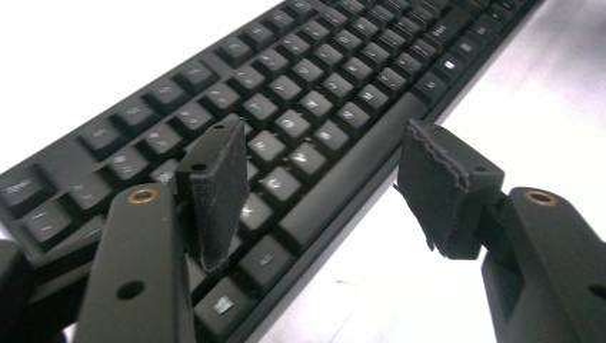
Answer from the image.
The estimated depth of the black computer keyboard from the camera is 6.9 inches.
